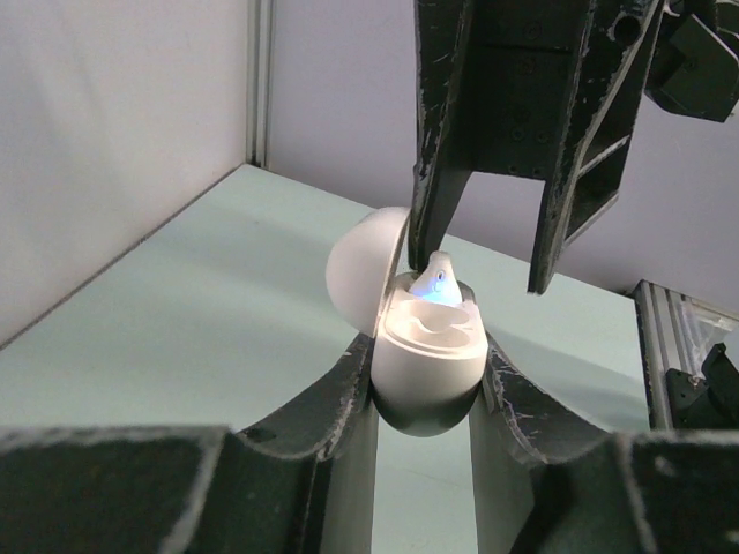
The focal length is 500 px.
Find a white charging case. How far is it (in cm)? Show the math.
Pixel: (430, 335)
Endpoints: (367, 215), (456, 422)
Size in pixels = sqrt((456 - 367)^2 + (422 - 215)^2) = 225 px
Actual size: about 4.9 cm
Distance from the camera = focal length * actual size / size in pixels = 500 * 4.9 / 225 = 10.9 cm
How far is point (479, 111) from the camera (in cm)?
19.5
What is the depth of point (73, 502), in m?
0.031
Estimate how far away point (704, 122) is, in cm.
71.2
